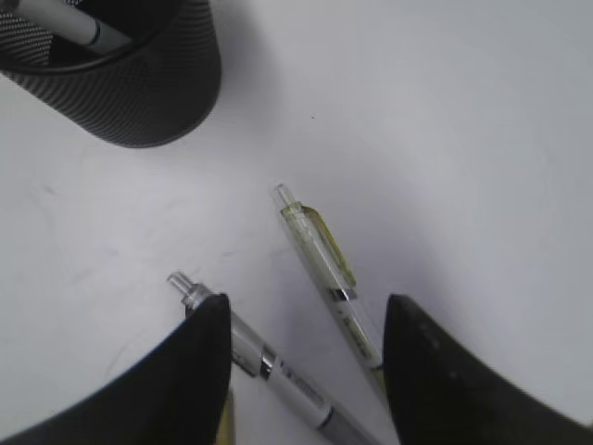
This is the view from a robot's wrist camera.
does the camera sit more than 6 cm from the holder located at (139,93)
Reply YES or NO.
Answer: YES
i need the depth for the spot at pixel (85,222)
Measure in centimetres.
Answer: 21.1 cm
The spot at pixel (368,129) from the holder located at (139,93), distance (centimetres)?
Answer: 11.7 cm
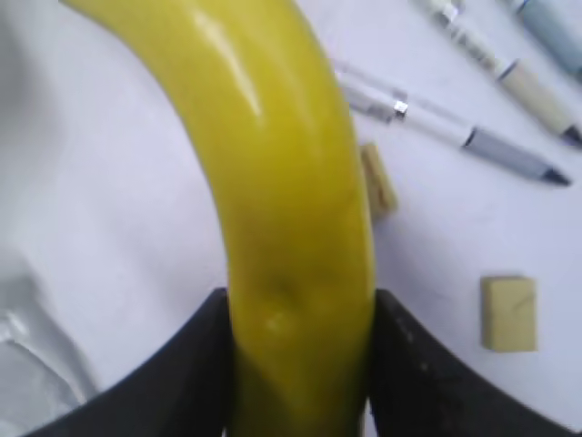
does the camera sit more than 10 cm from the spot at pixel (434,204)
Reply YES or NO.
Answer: YES
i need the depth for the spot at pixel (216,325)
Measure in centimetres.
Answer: 9.6 cm
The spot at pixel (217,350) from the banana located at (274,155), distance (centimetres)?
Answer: 4.3 cm
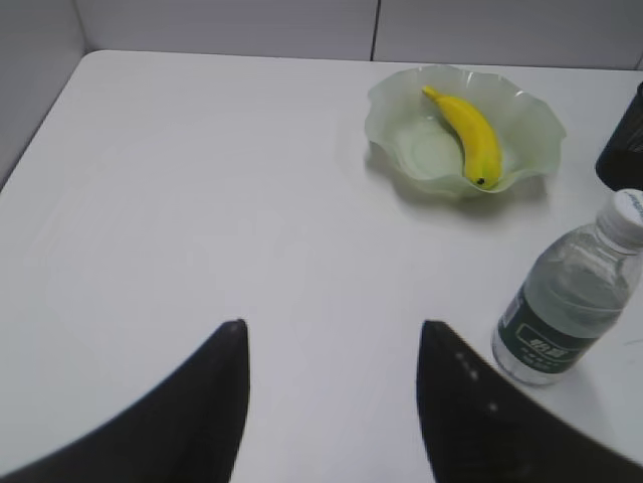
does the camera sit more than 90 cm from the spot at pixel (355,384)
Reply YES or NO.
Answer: NO
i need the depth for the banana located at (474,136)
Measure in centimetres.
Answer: 53.2 cm
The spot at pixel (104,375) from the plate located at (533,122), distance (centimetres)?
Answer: 48.8 cm
